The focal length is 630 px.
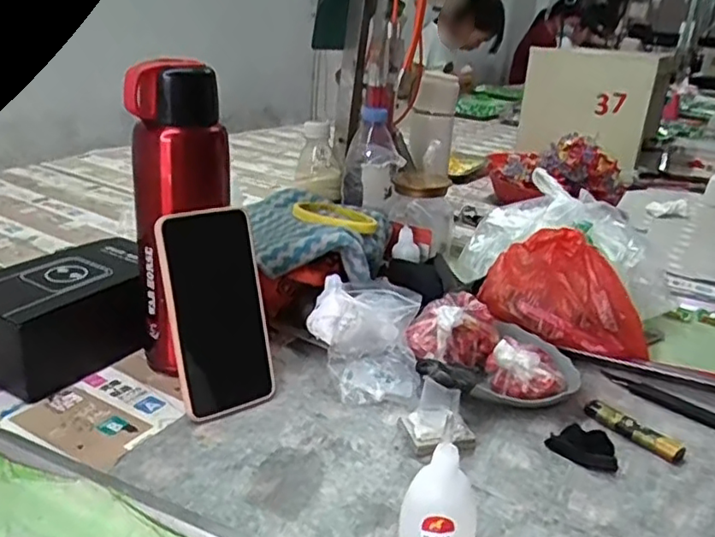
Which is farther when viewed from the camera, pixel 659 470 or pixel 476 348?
pixel 476 348

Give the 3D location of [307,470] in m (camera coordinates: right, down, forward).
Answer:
(-0.036, 0.145, 0.450)

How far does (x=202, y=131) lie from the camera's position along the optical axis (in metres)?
0.50

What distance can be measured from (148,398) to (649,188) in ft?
3.70

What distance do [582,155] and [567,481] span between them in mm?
748

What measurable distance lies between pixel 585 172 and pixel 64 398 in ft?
2.90

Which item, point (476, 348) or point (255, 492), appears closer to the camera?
point (255, 492)

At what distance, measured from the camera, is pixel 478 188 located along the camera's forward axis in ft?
4.01

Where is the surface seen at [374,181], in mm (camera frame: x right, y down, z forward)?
(21, -109, 783)

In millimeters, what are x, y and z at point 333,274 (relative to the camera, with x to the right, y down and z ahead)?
(-23, 6, 615)

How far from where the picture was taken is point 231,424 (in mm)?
492

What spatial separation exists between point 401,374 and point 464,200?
664 mm

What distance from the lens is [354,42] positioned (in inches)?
33.20

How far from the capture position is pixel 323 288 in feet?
2.00

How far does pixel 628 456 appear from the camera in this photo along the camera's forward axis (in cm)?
48.7

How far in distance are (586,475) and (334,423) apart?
19.4 centimetres

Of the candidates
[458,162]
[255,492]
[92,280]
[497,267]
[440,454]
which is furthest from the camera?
[458,162]

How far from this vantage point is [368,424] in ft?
1.66

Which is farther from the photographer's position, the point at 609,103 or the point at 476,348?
the point at 609,103

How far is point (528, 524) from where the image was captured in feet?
1.37

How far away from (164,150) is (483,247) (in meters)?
0.39

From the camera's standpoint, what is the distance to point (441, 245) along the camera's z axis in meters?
0.74

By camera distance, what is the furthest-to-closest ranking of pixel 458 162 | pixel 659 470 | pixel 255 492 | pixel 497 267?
pixel 458 162 → pixel 497 267 → pixel 659 470 → pixel 255 492
